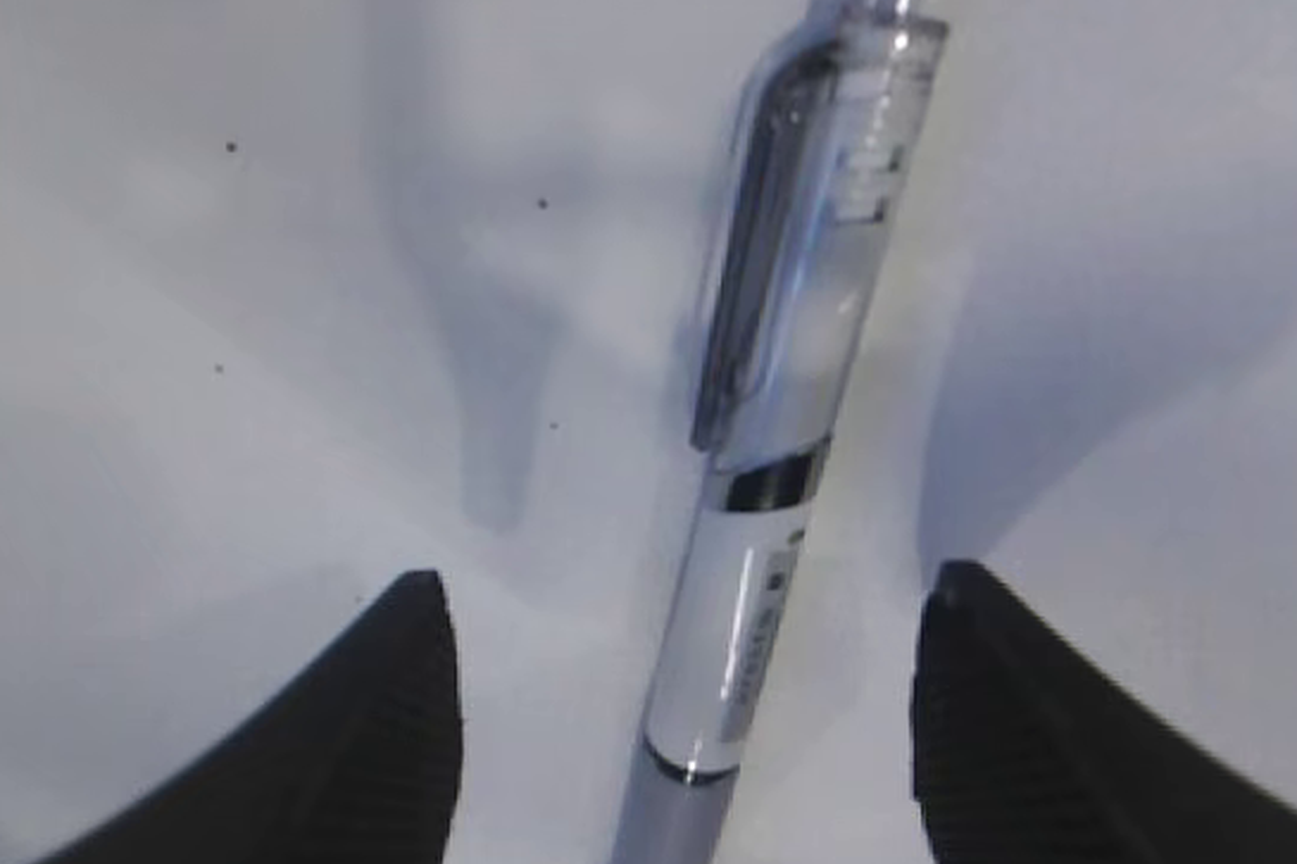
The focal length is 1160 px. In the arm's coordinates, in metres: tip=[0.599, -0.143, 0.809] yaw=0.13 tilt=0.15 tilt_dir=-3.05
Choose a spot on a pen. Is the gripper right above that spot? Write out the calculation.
Pen: pixel (834, 108)
Where the gripper would land: (684, 564)
Error right in the picture ≈ 0.014 m
Error up in the picture ≈ 0.050 m
Picture right, in the arm's axes = (cos(yaw), sin(yaw)) = (cos(0.13), sin(0.13)) = (0.992, 0.130)
Picture up, in the arm's axes = (-sin(yaw), cos(yaw)) = (-0.130, 0.992)
Move = error right · picture right + error up · picture up = 0.014 · (0.992, 0.130) + 0.050 · (-0.130, 0.992) = (0.007, 0.051) m
Goal = tip + move = (0.599, -0.143) + (0.007, 0.051) = (0.606, -0.092) m
Length of the move = √(0.007² + 0.051²) = 0.051 m
Lined up (within 0.02 m)? 0.051 ≥ 0.02, so no
